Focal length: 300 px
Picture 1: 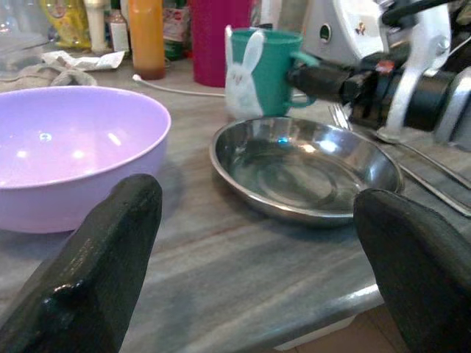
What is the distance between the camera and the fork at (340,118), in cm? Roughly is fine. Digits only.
38

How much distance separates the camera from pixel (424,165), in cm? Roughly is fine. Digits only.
32

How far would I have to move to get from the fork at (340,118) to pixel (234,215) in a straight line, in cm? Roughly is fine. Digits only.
23

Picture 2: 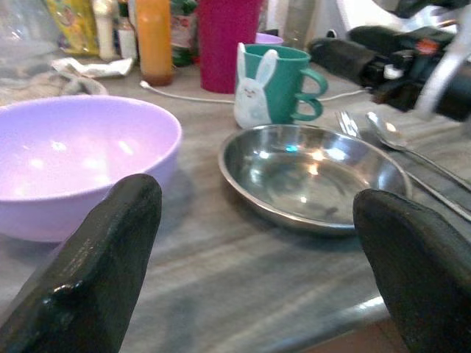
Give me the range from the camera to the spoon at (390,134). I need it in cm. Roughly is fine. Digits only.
36

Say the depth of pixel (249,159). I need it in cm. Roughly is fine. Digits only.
28

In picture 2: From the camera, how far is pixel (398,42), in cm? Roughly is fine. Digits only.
24

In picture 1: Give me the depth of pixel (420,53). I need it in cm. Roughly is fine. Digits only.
21

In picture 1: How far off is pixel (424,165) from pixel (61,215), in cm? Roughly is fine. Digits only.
33

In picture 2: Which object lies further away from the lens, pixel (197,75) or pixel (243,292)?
pixel (197,75)

